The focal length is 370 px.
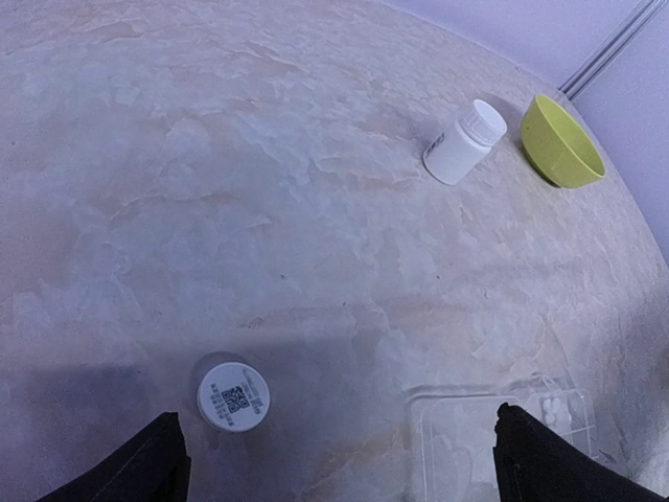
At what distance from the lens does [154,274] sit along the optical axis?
0.139 metres

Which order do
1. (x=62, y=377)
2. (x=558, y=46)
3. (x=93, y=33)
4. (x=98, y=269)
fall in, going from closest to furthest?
(x=62, y=377) → (x=98, y=269) → (x=93, y=33) → (x=558, y=46)

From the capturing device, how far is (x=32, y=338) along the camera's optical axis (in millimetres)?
104

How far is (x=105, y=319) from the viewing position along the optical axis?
4.77 inches

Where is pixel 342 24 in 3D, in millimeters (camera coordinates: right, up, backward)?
(6, 228, -325)

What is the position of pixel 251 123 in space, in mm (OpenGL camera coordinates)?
(-49, 74, -202)

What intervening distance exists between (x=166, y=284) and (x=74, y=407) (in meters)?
0.062

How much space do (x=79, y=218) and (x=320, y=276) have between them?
0.114 m

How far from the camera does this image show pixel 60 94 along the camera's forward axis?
0.156m

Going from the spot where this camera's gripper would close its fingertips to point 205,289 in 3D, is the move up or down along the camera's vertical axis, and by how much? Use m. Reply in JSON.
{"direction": "up", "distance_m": 0.035}

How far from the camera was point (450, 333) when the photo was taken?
0.613 ft

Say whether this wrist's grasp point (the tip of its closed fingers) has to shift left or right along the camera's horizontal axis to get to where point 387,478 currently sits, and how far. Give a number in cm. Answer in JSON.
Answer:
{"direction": "right", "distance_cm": 2.0}

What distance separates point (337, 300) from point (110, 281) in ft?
0.327

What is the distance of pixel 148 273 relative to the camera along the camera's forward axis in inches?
5.42

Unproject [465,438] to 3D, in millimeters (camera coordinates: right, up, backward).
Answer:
(64, -92, -158)

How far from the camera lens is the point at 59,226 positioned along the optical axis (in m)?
0.128

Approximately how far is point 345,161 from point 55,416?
0.197m

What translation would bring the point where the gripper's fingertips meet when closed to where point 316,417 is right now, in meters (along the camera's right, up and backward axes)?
(-0.009, -0.016, -0.043)

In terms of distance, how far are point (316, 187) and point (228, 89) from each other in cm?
8.8

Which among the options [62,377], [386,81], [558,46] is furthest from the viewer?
[558,46]

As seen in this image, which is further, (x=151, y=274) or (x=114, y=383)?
(x=151, y=274)

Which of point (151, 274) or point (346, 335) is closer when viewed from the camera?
point (151, 274)

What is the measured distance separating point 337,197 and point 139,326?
0.121 metres

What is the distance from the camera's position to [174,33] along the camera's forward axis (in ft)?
0.715

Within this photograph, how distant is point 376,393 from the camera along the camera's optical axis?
0.153 meters

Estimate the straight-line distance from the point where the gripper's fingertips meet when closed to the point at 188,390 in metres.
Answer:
0.063

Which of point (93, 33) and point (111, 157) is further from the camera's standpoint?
point (93, 33)
